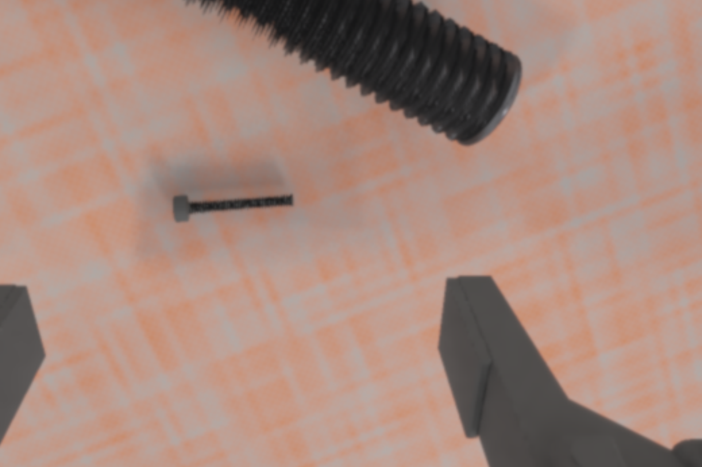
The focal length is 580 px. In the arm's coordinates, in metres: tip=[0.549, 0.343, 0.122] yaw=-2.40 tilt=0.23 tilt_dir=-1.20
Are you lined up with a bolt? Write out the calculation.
Bolt: pixel (219, 205)
Where the gripper would land: (240, 250)
Offset right in the picture ≈ -0.004 m
Offset up in the picture ≈ 0.012 m
Picture right, in the arm's axes = (cos(yaw), sin(yaw)) = (cos(-2.40), sin(-2.40)) = (-0.737, -0.675)
Picture up, in the arm's axes = (-sin(yaw), cos(yaw)) = (0.675, -0.737)
Move = offset right × picture right + offset up × picture up = -0.004 × (-0.737, -0.675) + 0.012 × (0.675, -0.737) = (0.011, -0.006) m
New position = tip + move = (0.549, 0.343) + (0.011, -0.006) = (0.560, 0.337) m
Distance to move = √(0.011² + (-0.006)²) = 0.013 m
Lined up (within 0.02 m)? 0.013 < 0.02, so yes
